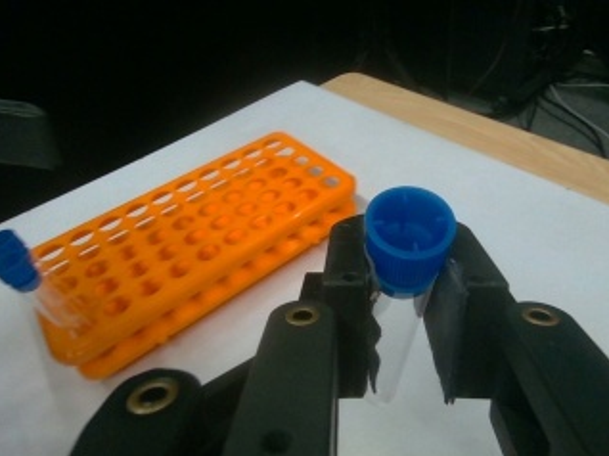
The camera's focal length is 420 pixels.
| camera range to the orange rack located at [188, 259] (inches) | 11.7 |
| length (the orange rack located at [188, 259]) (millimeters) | 240 |
